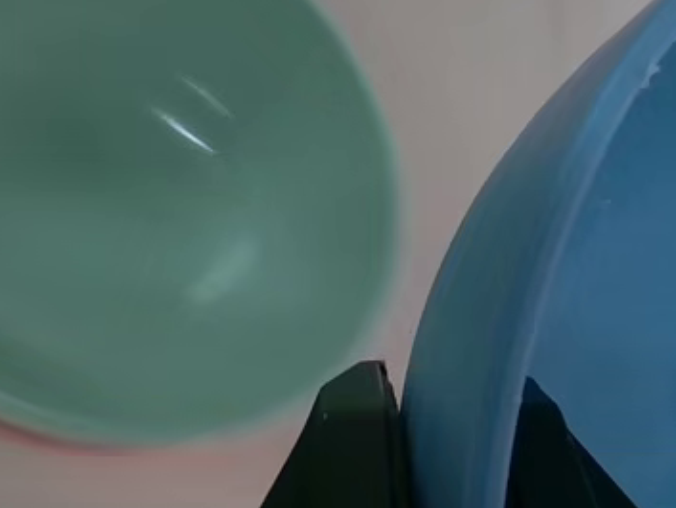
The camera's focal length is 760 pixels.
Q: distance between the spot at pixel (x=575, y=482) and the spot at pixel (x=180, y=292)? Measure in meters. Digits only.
0.161

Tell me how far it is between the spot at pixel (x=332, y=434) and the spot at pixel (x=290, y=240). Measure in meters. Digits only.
0.161

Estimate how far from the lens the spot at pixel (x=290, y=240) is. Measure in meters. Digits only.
0.230

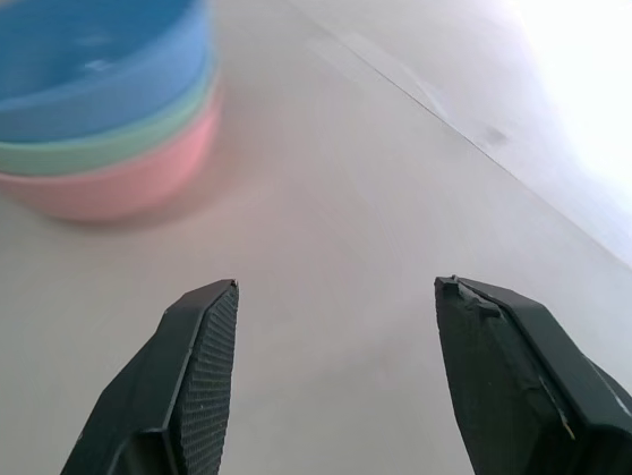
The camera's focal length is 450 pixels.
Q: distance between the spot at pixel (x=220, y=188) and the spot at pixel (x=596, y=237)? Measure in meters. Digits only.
0.245

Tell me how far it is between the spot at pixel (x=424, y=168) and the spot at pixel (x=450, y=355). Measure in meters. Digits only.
0.237

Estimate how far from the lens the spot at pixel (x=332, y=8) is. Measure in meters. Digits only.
0.448

